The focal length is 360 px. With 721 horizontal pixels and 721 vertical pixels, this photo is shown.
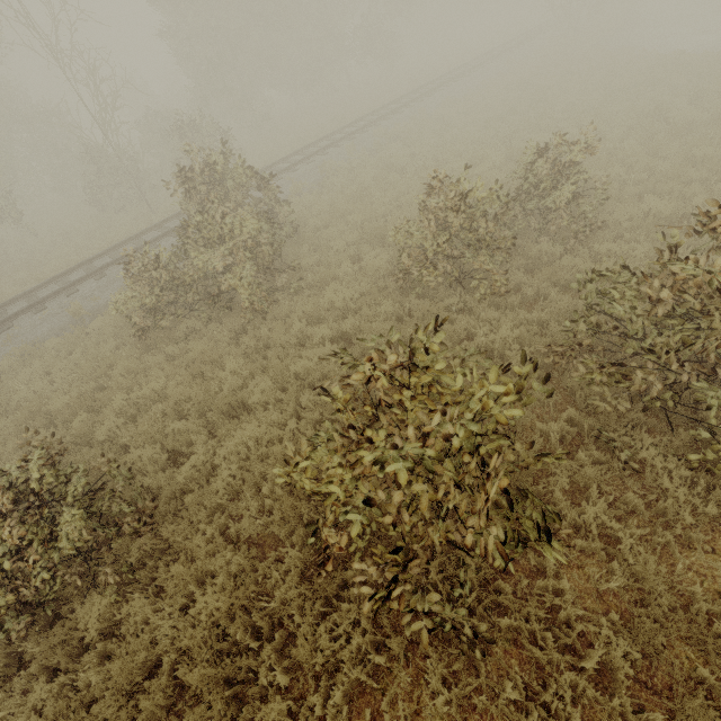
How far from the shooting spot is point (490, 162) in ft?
40.2

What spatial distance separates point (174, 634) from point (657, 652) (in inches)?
210

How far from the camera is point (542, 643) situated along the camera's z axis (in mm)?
3715

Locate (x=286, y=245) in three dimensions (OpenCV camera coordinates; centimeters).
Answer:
(-248, -388, 1210)

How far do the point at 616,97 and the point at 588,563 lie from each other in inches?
711

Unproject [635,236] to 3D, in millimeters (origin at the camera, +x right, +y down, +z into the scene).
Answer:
(6232, -2816, 8156)

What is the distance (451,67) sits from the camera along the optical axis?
26906 millimetres

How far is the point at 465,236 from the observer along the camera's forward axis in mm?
7227

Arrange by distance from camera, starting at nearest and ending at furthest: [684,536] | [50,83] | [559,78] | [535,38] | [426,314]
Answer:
1. [684,536]
2. [426,314]
3. [559,78]
4. [535,38]
5. [50,83]

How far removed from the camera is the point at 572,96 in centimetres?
1575

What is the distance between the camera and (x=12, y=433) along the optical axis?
7859 millimetres

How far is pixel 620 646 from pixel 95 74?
77.4 ft

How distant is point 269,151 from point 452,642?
22.5 m

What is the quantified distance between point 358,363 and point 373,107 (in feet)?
87.4

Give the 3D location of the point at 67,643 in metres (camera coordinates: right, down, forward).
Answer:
(-3.94, 3.80, 4.84)

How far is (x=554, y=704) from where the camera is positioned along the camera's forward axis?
3.39m

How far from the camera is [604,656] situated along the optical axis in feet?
11.2

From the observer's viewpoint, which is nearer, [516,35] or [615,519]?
[615,519]

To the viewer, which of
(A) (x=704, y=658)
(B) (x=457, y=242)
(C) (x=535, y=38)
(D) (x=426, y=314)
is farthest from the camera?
(C) (x=535, y=38)

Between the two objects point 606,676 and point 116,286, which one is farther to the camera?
point 116,286

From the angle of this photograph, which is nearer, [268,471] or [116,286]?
[268,471]

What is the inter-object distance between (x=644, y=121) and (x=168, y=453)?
57.1ft

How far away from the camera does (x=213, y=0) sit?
2116 cm
